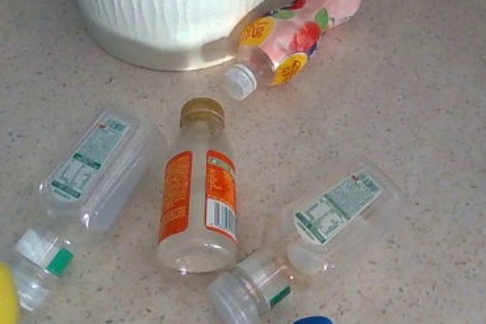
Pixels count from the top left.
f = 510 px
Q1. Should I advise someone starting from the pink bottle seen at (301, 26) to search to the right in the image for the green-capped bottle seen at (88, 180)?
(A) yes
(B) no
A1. B

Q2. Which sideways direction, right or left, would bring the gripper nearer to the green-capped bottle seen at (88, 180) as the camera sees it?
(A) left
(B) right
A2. A

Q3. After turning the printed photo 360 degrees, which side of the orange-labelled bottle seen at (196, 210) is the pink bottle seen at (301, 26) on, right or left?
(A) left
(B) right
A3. B

